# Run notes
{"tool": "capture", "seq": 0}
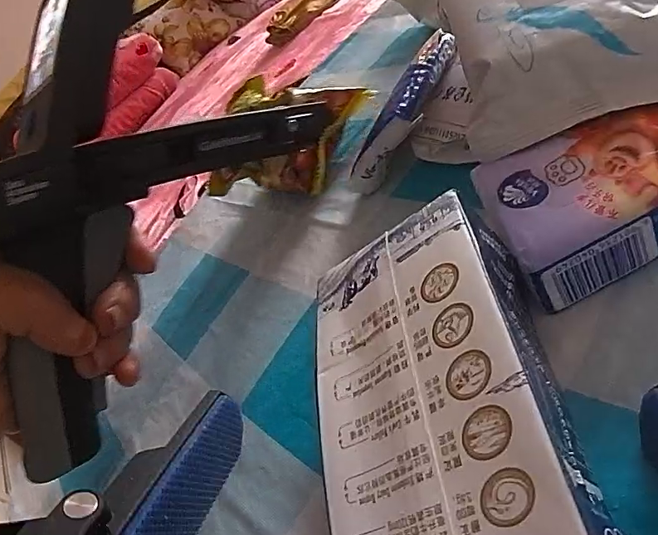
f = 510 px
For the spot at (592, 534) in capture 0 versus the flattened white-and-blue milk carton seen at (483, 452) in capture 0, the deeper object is the flattened white-and-blue milk carton seen at (483, 452) in capture 0.
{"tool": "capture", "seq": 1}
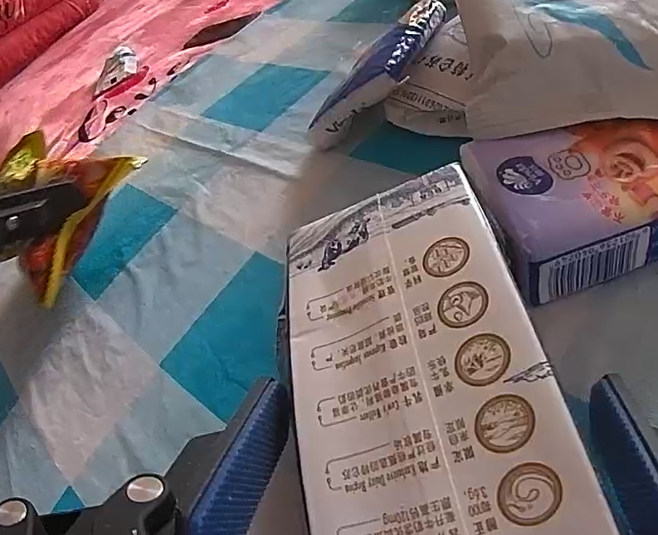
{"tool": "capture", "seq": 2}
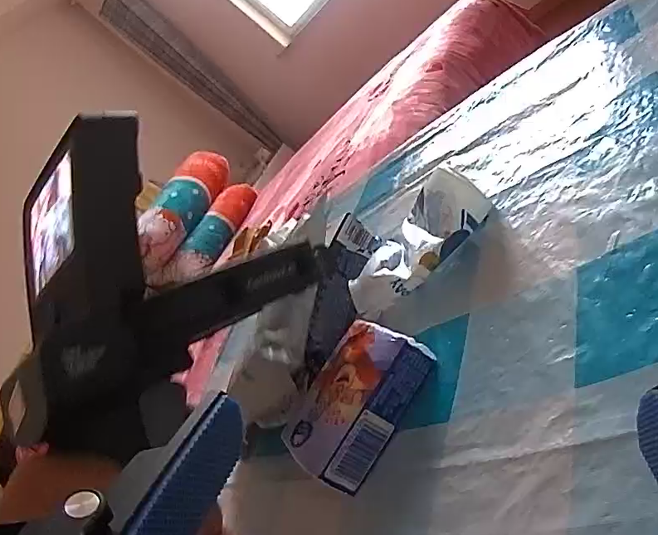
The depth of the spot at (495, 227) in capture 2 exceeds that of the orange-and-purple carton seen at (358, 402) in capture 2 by 0.04 meters.
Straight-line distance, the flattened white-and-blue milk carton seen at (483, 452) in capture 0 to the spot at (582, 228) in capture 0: 0.07 meters.
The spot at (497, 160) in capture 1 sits 0.14 meters from the camera.
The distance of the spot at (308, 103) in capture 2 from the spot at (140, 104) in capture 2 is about 1.14 meters.
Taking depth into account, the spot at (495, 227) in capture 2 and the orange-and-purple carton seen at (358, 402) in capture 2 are 0.11 meters apart.
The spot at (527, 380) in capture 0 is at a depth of 0.09 meters.
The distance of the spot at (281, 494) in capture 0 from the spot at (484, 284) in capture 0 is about 0.10 meters.
